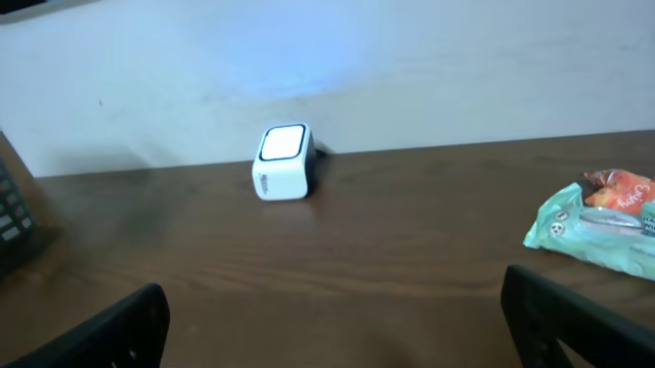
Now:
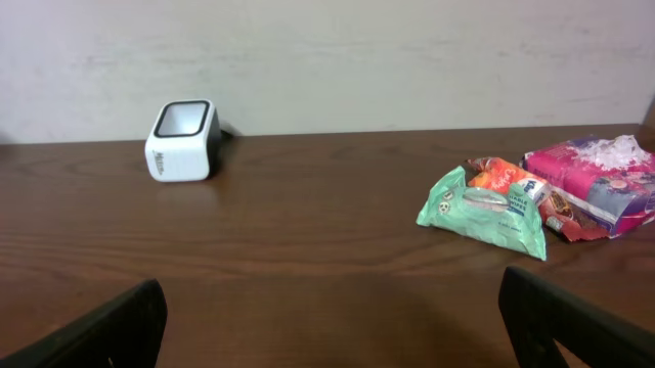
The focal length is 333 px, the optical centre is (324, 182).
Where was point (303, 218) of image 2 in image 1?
[400, 237]
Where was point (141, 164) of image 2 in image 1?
[248, 183]
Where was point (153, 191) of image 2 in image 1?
[259, 209]
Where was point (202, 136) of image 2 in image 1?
[300, 158]
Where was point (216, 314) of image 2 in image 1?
[323, 328]
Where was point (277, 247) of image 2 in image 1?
[376, 266]
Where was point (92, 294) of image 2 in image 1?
[218, 302]
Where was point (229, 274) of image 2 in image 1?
[332, 291]
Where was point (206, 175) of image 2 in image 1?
[304, 194]
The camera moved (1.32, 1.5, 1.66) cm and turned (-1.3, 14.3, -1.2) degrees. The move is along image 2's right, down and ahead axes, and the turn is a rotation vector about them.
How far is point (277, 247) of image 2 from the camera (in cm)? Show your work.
Match in image 1: (376, 266)
Lens distortion: small
With the camera's turn undone = (376, 266) rotated by (1.3, -14.3, 1.2) degrees = (291, 258)
Disparity in x = 291 - 277 = 14 px
Pixels from centre = 291 - 324 = -33 px
Depth = (focal length * move right - pixels from centre * move ahead) / disparity = (333 * 1.32 - (-33) * 1.66) / 14 = (439.56 - (-54.78)) / 14 = 494.34 / 14 = 35.3 cm
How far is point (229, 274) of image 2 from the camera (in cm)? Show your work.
Match in image 1: (332, 291)
Lens distortion: small
With the camera's turn undone = (332, 291) rotated by (1.3, -14.3, 1.2) degrees = (246, 285)
Disparity in x = 246 - 229 = 17 px
Pixels from centre = 246 - 324 = -78 px
Depth = (focal length * move right - pixels from centre * move ahead) / disparity = (333 * 1.32 - (-78) * 1.66) / 17 = (439.56 - (-129.48)) / 17 = 569.04 / 17 = 33.5 cm
